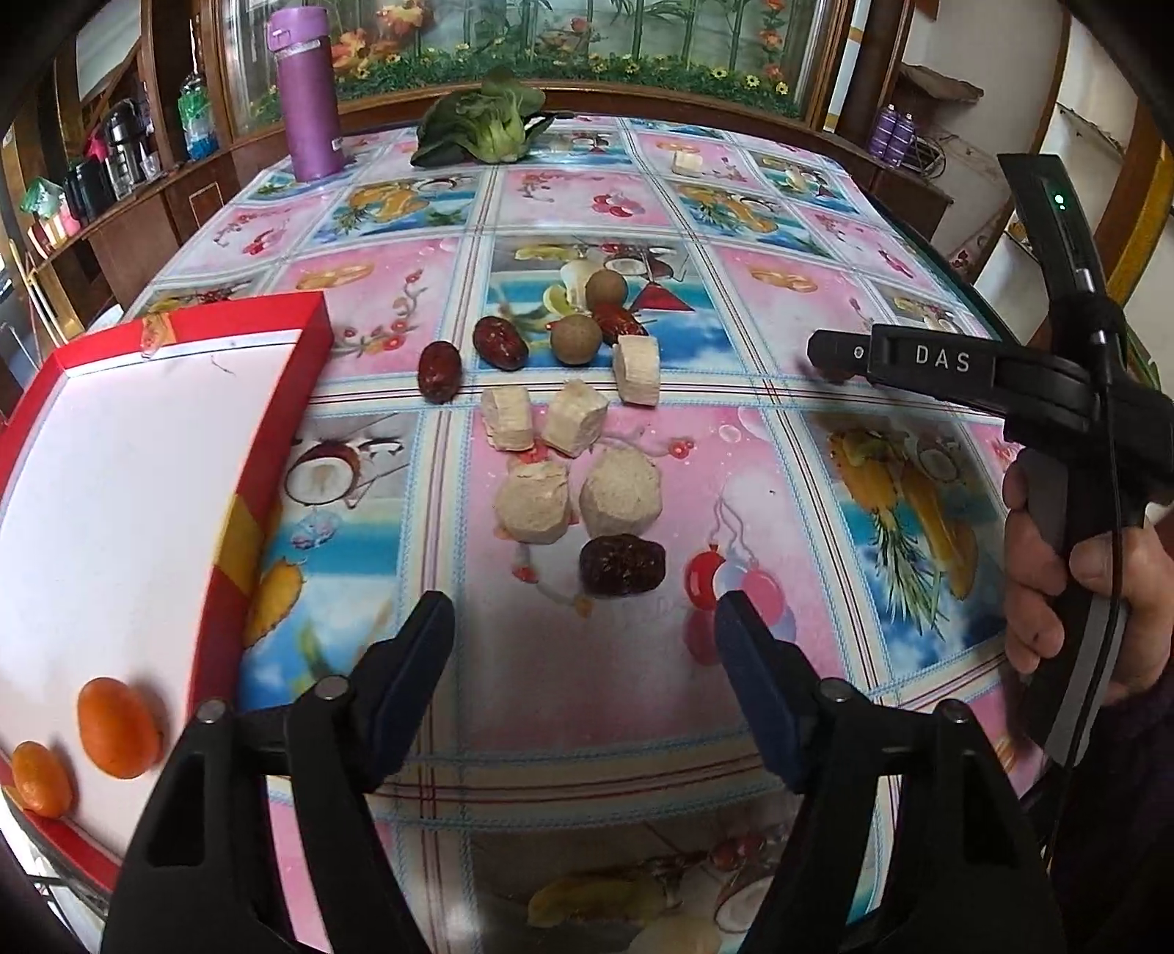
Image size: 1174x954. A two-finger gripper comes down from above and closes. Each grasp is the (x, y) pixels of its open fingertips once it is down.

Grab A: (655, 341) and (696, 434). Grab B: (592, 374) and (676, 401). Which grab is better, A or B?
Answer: B

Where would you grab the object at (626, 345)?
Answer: [[587, 387], [677, 385]]

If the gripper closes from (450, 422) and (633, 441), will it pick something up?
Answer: Yes

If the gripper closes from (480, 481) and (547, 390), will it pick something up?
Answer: Yes

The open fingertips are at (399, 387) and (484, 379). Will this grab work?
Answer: Yes

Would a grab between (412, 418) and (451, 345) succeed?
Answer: Yes

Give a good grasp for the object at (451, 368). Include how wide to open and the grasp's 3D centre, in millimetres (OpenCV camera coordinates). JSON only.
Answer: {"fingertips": [[401, 382], [483, 376]], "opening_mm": 35, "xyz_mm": [-58, -43, 176]}

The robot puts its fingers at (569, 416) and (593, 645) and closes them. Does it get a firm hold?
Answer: No

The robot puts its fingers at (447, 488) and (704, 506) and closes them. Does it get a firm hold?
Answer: Yes

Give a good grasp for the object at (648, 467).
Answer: [[462, 509], [693, 547]]

